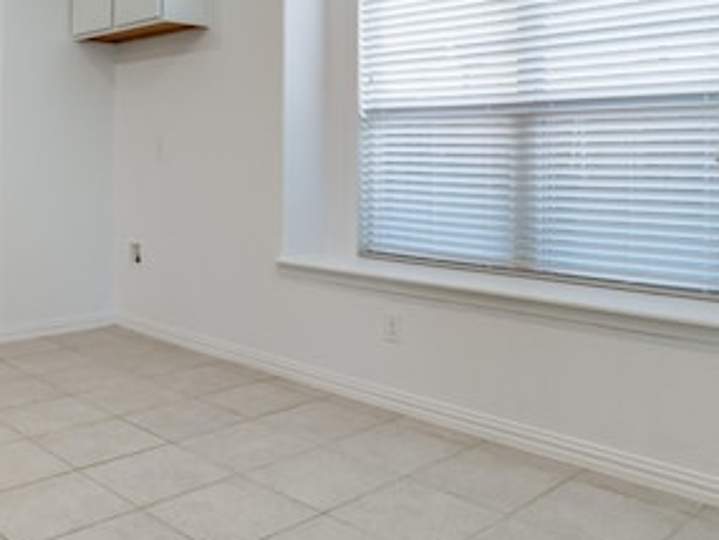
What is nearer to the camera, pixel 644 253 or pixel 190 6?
pixel 644 253

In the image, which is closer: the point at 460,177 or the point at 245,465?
the point at 245,465

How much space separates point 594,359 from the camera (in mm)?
2960

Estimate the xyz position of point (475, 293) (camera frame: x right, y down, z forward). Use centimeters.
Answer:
(44, 8, 323)

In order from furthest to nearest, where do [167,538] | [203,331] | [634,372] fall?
[203,331] → [634,372] → [167,538]

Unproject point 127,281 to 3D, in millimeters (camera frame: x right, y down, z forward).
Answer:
(-1443, 66, 4890)

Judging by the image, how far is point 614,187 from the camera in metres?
3.10

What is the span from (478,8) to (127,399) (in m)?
2.29

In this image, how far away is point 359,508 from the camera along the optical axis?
8.65 ft

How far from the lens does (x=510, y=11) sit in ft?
10.8

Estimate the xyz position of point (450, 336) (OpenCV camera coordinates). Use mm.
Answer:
(352, 255, 3354)

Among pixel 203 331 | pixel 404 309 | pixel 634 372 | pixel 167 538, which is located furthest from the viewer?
pixel 203 331

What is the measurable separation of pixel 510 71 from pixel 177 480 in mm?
2045

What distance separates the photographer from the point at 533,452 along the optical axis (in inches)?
124

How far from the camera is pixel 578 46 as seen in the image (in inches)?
122

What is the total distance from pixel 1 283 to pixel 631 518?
3.43m

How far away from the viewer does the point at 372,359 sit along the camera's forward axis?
365cm

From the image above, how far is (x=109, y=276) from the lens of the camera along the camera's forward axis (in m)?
4.96

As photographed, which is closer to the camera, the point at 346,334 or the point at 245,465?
the point at 245,465

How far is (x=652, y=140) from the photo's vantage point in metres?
2.99

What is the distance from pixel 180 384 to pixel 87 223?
153cm

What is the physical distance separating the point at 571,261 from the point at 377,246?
3.32ft

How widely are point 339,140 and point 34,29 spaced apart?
1.99m
